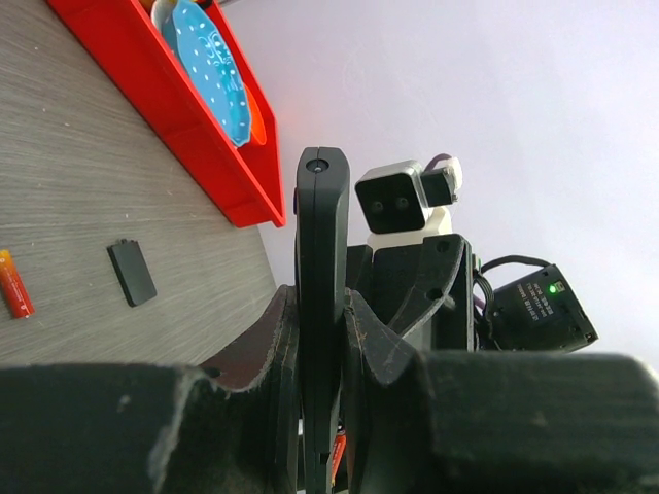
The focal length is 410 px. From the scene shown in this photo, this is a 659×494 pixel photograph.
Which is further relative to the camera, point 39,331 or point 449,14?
point 449,14

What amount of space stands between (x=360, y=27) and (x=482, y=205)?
1.314 ft

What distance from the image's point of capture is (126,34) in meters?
0.38

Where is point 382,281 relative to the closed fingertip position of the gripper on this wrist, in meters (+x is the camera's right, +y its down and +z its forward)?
(0.035, 0.002, 0.098)

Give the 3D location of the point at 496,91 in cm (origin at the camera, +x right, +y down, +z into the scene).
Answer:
(29.9, -28.5, 72.2)

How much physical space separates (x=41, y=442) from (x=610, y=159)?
86.3 cm

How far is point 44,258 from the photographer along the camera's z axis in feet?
0.92

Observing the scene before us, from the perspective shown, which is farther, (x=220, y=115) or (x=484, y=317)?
(x=220, y=115)

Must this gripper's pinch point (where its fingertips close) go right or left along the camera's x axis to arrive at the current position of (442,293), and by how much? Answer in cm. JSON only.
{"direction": "right", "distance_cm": 5.9}

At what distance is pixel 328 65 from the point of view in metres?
0.76

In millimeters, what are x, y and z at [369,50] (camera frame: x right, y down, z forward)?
(72, -370, 749)

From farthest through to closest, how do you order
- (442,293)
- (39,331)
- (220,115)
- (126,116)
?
(220,115), (126,116), (39,331), (442,293)

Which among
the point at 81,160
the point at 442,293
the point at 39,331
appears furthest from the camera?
the point at 81,160

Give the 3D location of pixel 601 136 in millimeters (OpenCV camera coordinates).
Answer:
(476, -198, 701)

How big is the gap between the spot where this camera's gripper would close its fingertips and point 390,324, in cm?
5.2

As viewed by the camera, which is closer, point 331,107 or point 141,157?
point 141,157

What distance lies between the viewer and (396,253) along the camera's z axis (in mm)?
251

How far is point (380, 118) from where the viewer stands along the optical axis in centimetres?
75.7

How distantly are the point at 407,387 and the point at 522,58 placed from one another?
2.719 feet

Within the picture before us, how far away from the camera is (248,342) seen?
9.1 cm

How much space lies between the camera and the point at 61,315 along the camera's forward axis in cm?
27.9

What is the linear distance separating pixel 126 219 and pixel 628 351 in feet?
2.75

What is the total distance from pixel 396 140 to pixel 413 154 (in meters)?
0.04

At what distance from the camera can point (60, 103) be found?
0.34 meters

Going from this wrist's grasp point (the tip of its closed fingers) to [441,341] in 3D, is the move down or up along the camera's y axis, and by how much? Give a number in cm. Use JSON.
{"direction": "down", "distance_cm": 3.0}

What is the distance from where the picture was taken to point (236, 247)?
0.62 metres

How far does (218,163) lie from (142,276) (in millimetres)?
196
